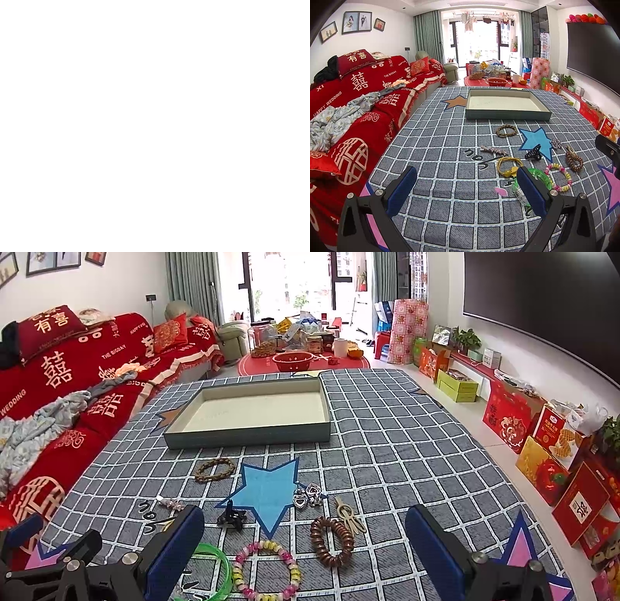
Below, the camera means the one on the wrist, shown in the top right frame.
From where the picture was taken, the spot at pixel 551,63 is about 189.2cm away.
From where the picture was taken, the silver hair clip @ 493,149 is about 25.3cm away.
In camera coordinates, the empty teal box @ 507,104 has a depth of 44.3cm.
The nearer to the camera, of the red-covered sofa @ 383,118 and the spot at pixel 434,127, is the spot at pixel 434,127.
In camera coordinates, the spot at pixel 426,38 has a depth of 251.4cm.
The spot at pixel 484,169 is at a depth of 22.3cm.
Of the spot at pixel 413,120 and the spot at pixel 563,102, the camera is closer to the spot at pixel 413,120.
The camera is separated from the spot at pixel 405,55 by 220.6cm.
